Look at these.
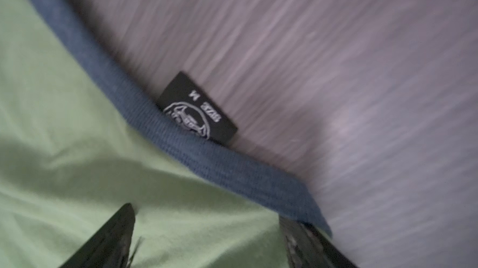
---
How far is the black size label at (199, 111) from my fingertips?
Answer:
The Euclidean distance from the gripper fingertips to the black size label at (199, 111) is 5.0 centimeters.
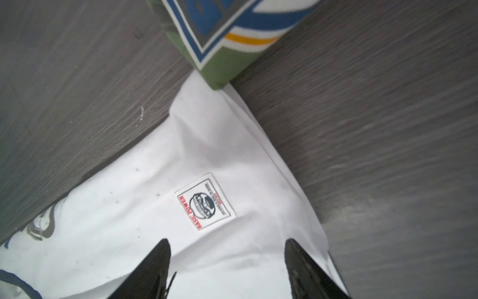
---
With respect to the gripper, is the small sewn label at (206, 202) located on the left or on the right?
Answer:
Relative to the end effector, the small sewn label at (206, 202) falls on the left.
